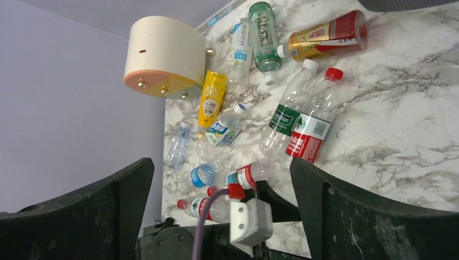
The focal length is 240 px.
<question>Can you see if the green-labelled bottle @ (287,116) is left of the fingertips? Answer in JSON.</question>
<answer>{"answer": false}</answer>
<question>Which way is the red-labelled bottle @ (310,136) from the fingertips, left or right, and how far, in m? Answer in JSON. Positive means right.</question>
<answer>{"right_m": 0.164}</answer>
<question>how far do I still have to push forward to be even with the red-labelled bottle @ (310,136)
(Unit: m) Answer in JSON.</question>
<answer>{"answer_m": 0.201}</answer>
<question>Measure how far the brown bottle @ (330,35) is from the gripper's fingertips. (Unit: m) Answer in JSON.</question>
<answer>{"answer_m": 0.404}</answer>
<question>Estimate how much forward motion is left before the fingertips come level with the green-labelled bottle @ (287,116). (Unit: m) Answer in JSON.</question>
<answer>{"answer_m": 0.261}</answer>
